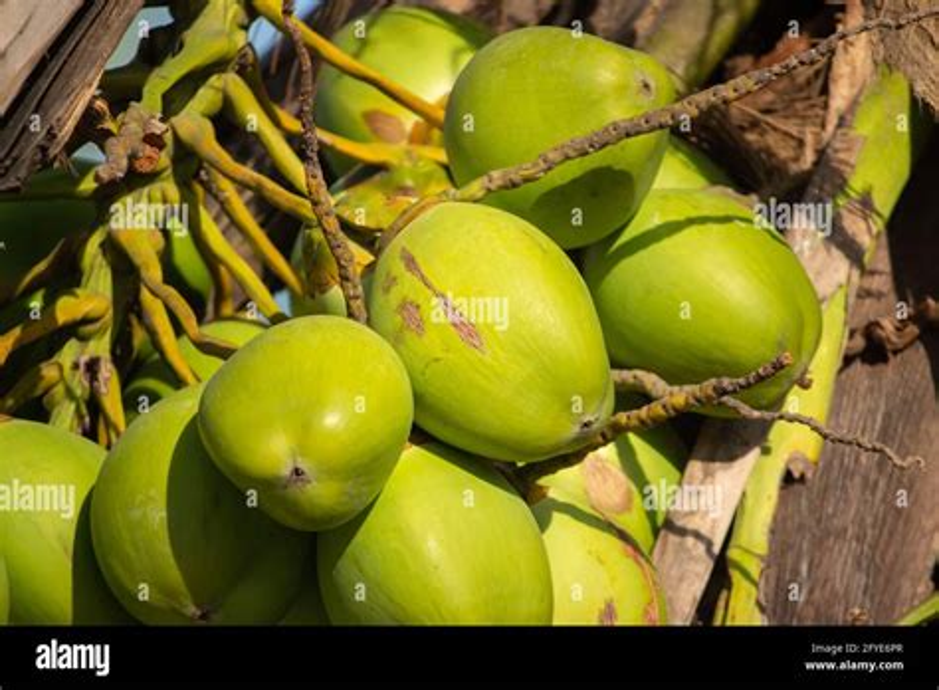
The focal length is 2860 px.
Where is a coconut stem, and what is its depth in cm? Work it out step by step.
Position in the image: (656, 409)
Opposite edges: (520, 470), (787, 353)
Size in pixels = √((787 - 520)² + (470 - 353)²) = 292 px
Real size ≈ 22.4 cm
Distance from the camera = focal length × real size / size in pixels = 2860 × 22.4 / 292 = 219.4 cm
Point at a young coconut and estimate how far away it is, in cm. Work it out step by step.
Position in the image: (492, 334)
Opposite edges: (415, 221), (571, 449)
Size in pixels = √((571 - 415)² + (449 - 221)²) = 276 px
Real size ≈ 20.8 cm
Distance from the camera = focal length × real size / size in pixels = 2860 × 20.8 / 276 = 215.5 cm
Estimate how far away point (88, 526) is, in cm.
225.0
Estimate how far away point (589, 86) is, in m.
2.30
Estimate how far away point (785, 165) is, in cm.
268.8
